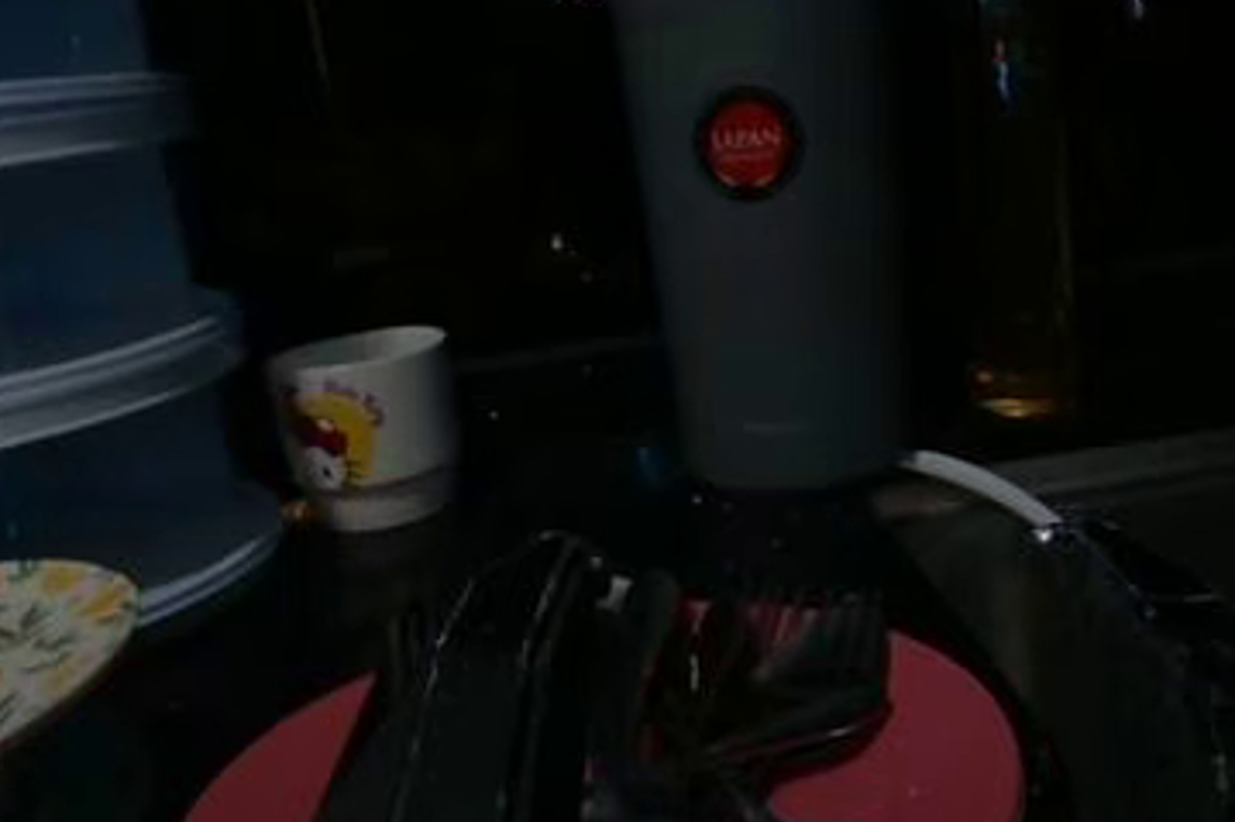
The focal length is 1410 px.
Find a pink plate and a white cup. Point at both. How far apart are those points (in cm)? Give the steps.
Pink plate: at (933, 785), depth ≈ 35.3 cm
White cup: at (359, 400), depth ≈ 63.4 cm
Difference across the image ≈ 23.7 cm
Depth difference = 63.4 − 35.3 = 28.1 cm
Straight-line distance = √(difference across the image² + depth difference²) = √(23.7² + 28.1²) = 36.8 cm
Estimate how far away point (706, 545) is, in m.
0.59
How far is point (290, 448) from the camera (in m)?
0.65
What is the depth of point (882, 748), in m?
0.38
